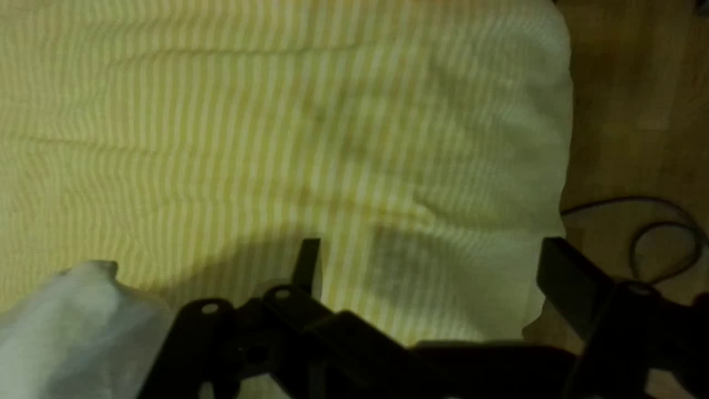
> Which one is farther, camera-wise: pixel (486, 284) or pixel (8, 362)?
Pixel (486, 284).
> What distance separates pixel (500, 174) from pixel (8, 362)? Say it as you would aloud.
Twenty-four centimetres.
> Say the depth of pixel (261, 147). Say it as you would aloud.
Twenty-one centimetres.
> How far away does pixel (155, 205) sit from the point where this was shot? Say it as you would aloud.
Twenty-three centimetres.
> How far away from the viewer does pixel (427, 320) sit? Say it as you would aloud.
Twenty-two centimetres.
> What's the distance between pixel (486, 284) and pixel (106, 137)? Say it as you would aloud.
Twenty-five centimetres.
